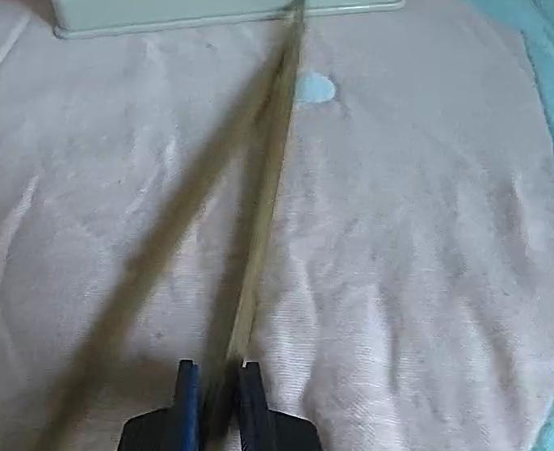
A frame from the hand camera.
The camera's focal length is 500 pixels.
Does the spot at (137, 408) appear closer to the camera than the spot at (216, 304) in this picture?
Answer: yes
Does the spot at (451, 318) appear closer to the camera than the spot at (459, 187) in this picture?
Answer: yes
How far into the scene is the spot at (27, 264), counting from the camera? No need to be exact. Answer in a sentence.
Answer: The spot at (27, 264) sits about 15 cm away.
